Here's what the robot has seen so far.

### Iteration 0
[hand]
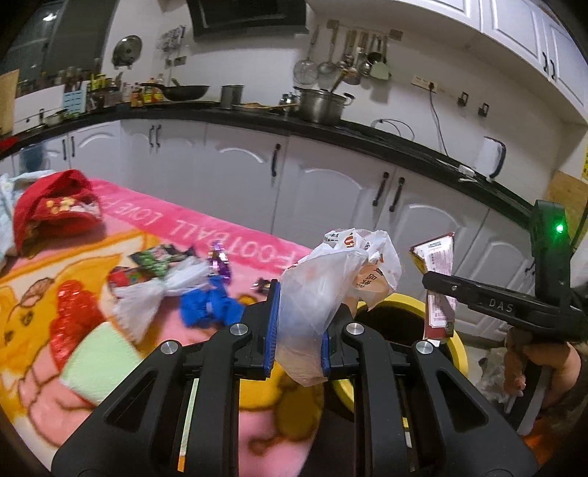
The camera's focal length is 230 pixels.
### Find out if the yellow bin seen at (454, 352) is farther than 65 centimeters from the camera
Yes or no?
No

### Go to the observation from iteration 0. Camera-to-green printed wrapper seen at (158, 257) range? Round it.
Around 24 centimeters

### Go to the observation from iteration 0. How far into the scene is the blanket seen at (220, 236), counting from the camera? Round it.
Around 39 centimeters


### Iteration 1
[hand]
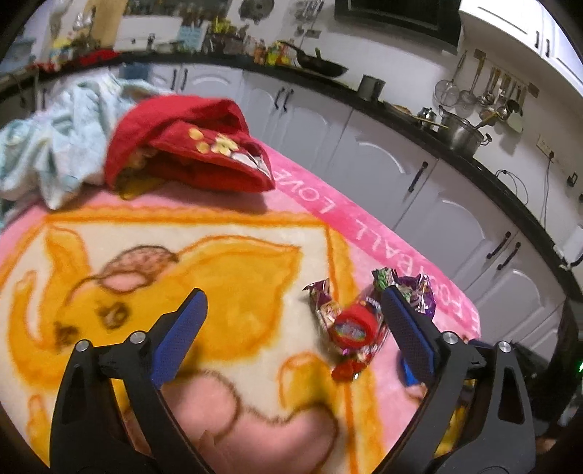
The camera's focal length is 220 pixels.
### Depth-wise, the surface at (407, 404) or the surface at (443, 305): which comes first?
The surface at (407, 404)


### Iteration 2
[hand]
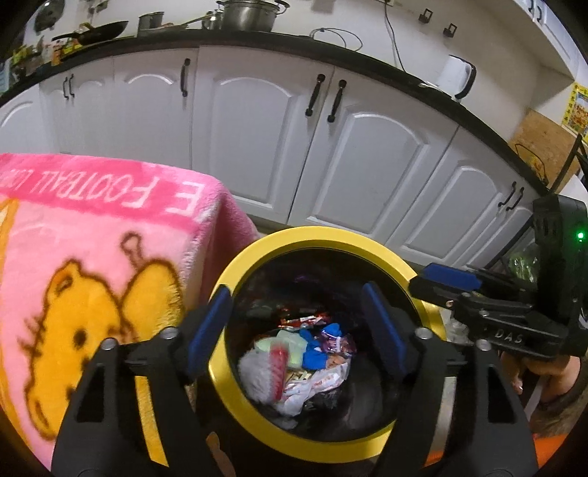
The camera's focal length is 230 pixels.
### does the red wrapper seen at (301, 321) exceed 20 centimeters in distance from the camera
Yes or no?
Yes

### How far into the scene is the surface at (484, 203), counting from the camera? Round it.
Around 61 centimeters

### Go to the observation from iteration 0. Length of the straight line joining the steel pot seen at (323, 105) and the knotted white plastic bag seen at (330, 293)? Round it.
Around 105 centimeters

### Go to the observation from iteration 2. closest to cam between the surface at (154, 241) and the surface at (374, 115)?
The surface at (154, 241)

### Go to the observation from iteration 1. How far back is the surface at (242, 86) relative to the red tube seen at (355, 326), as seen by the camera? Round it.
Around 103 centimeters

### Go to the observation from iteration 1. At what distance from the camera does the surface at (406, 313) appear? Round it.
Around 9 centimeters

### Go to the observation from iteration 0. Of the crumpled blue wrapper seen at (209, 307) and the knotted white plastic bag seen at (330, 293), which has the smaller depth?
The knotted white plastic bag

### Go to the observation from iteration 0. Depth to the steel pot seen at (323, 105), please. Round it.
Around 93 centimeters

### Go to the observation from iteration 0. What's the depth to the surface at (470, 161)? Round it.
Around 94 centimeters

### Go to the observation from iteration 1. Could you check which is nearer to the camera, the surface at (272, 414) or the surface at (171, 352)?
The surface at (171, 352)

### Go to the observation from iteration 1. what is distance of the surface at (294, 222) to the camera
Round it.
Around 29 centimeters

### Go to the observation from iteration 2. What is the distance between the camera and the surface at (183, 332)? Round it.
Around 8 centimeters

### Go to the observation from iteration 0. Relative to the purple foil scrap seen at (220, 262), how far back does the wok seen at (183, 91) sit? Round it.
Around 71 centimeters

